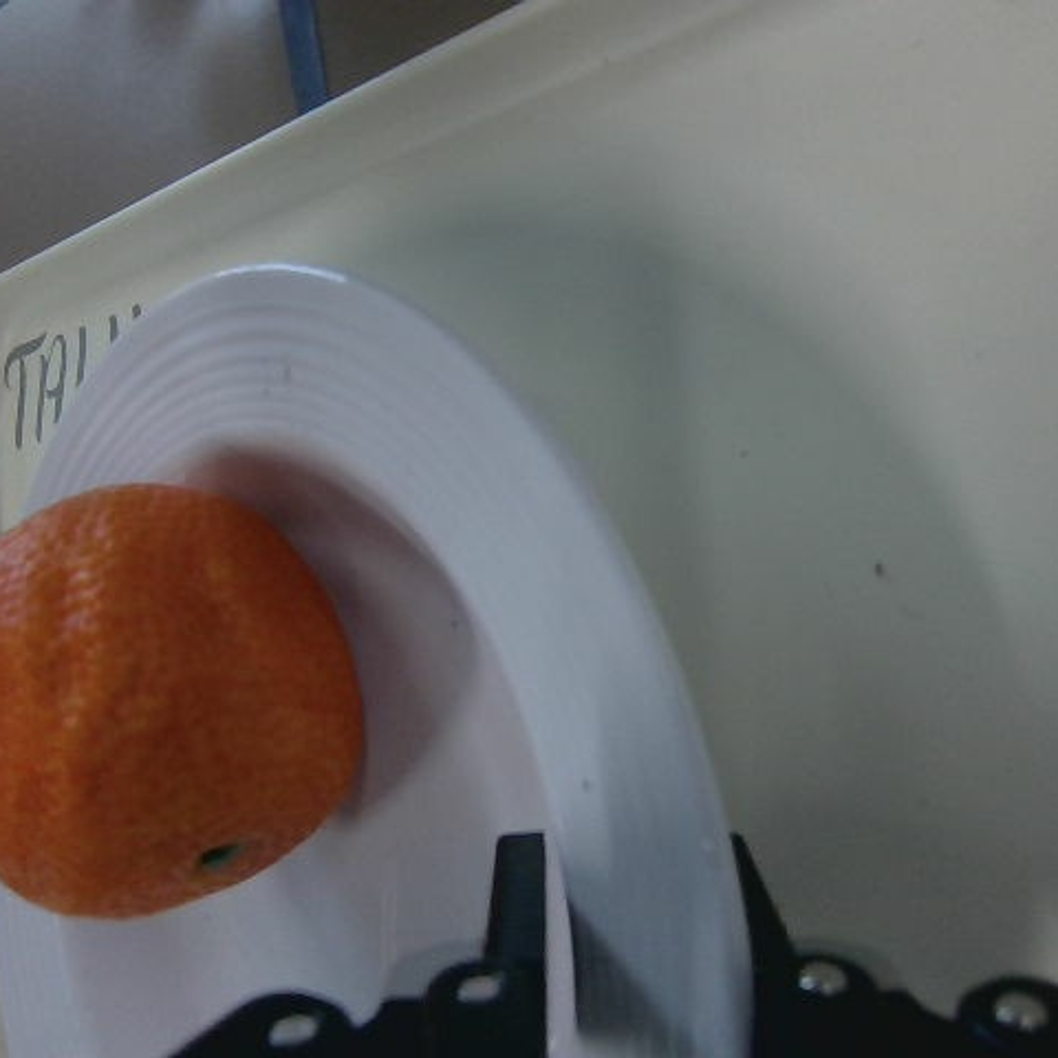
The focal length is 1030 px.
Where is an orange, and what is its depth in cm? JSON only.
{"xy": [144, 673], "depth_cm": 17.3}
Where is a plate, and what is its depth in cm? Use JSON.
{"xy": [281, 386], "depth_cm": 17.4}
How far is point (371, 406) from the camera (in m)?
0.160
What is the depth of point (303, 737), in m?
0.191
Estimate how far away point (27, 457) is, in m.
0.304
